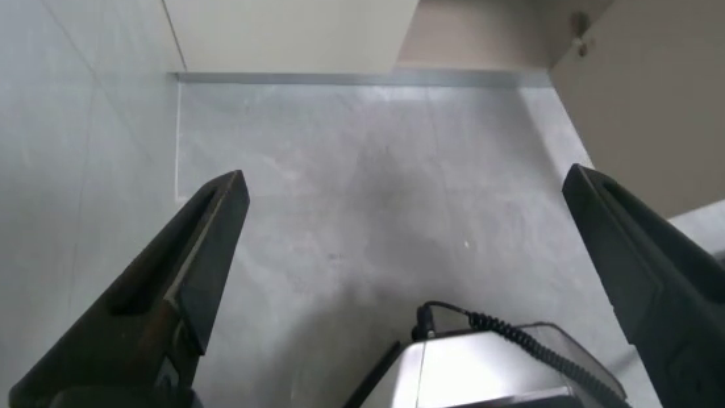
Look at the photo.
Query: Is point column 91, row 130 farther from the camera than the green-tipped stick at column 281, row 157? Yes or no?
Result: Not found.
